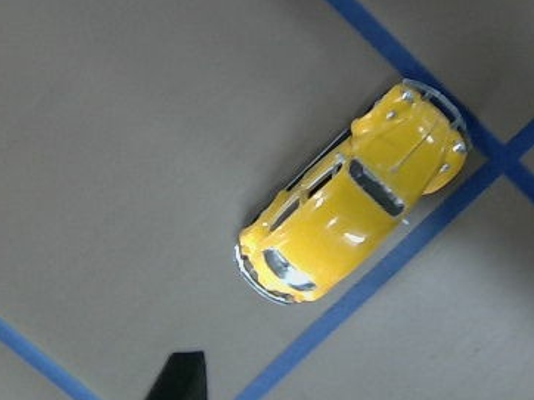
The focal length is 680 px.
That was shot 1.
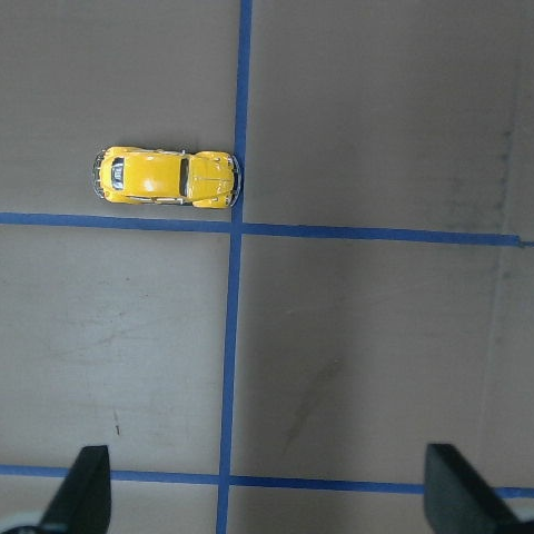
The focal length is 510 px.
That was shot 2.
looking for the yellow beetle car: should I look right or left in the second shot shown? left
